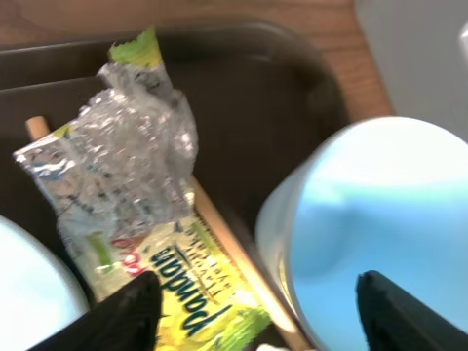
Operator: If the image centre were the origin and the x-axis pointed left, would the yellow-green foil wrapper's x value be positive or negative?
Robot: positive
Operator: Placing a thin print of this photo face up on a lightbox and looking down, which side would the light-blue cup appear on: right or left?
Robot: right
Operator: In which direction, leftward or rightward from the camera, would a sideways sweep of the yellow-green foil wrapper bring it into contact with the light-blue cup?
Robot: rightward
